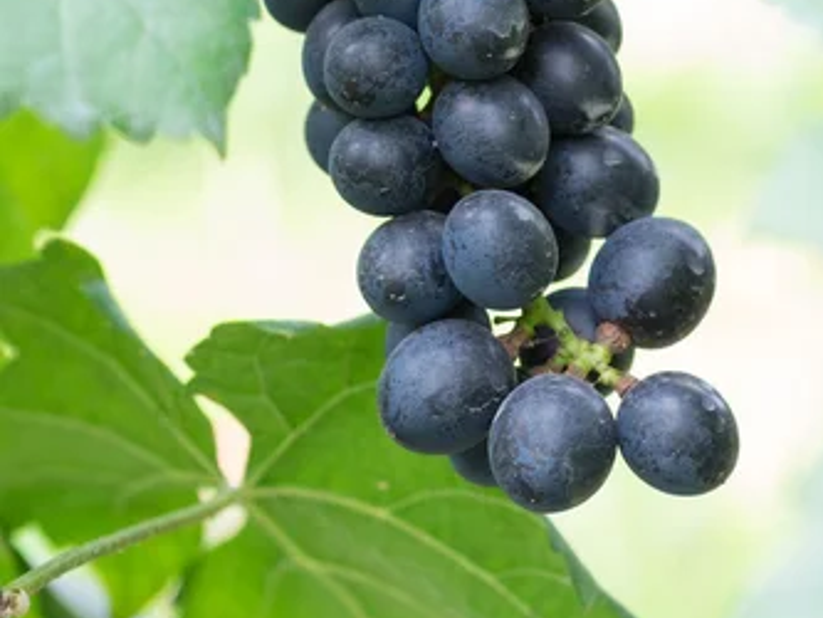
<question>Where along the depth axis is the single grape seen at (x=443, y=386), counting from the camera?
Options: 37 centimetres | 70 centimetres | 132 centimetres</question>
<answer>37 centimetres</answer>
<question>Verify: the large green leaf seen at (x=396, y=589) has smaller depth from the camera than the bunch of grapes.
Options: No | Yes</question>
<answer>No</answer>
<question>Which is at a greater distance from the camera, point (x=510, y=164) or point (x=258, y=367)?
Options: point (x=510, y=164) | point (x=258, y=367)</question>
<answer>point (x=258, y=367)</answer>
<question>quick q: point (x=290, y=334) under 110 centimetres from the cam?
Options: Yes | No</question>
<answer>Yes</answer>
